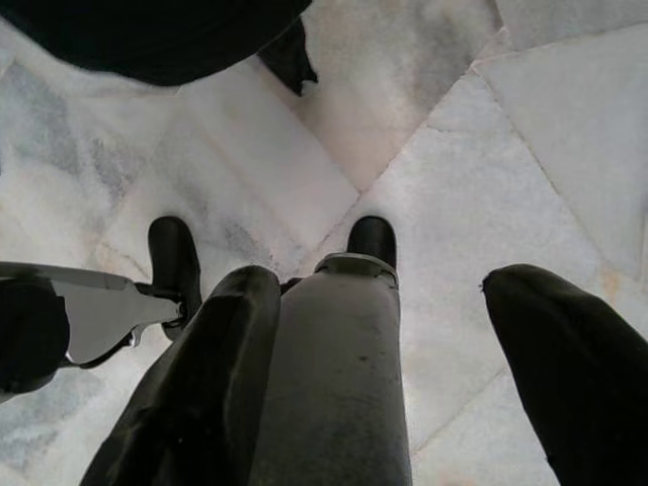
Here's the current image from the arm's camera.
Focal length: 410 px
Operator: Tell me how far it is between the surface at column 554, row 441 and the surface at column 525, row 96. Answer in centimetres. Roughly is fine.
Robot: Estimated: 59 centimetres.
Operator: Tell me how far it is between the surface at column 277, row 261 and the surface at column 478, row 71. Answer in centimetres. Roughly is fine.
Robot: Estimated: 39 centimetres.
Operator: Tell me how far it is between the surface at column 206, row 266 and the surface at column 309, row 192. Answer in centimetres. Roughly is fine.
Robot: Estimated: 20 centimetres.
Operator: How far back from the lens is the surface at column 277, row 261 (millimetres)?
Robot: Maybe 634 millimetres.
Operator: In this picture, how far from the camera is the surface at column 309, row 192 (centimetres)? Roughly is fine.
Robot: The camera is 62 centimetres from the surface at column 309, row 192.
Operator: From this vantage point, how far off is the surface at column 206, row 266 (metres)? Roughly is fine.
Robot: Estimated at 0.65 metres.
